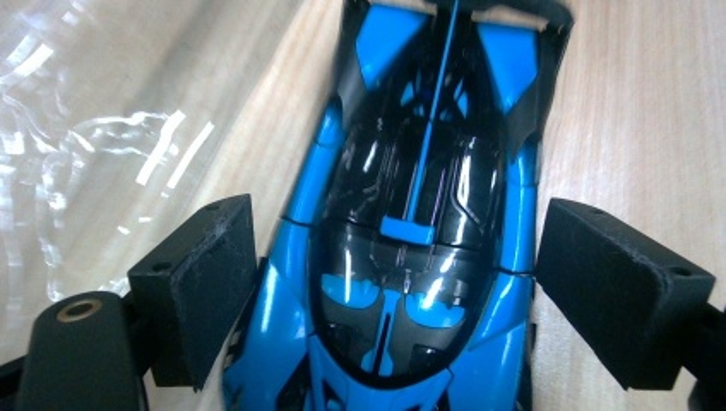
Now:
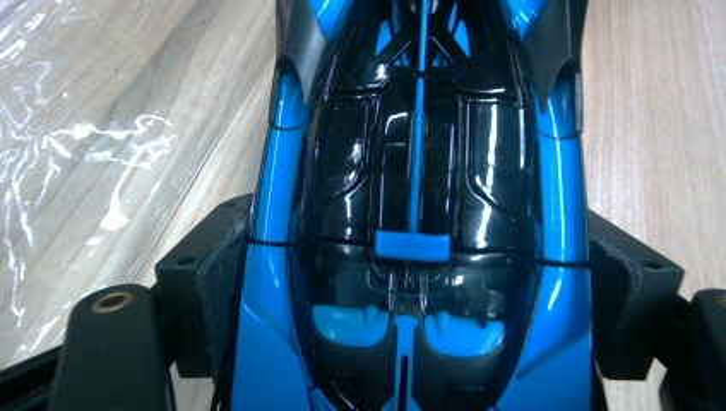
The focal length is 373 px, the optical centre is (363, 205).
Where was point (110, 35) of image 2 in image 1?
[121, 41]
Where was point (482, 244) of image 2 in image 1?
[456, 241]
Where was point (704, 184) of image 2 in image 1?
[690, 176]
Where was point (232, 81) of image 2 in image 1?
[234, 83]
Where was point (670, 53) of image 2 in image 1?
[667, 42]
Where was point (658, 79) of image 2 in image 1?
[652, 70]
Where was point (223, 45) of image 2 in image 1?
[226, 48]
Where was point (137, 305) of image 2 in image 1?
on the gripper
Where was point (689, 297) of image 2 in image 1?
hidden
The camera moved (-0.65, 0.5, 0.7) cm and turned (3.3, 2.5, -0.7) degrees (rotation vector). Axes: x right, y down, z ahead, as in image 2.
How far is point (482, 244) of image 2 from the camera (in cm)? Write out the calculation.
In image 1: (456, 241)
Lens distortion: small
Without the rotation = (456, 241) rotated by (-3.3, -2.5, 0.7) degrees = (439, 263)
Disparity in x = 439 - 482 = -43 px
Pixels from centre = 439 - 363 = 76 px
Depth = (focal length * move right - pixels from centre * move ahead) / disparity = (373 * (-0.65) - 76 * 0.7) / (-43) = (-242.45 - 53.2) / (-43) = -295.65 / (-43) = 6.9 cm
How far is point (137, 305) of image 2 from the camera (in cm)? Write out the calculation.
In image 1: it moves with the camera, so can't triangulate
Estimated depth ~ 6.1 cm
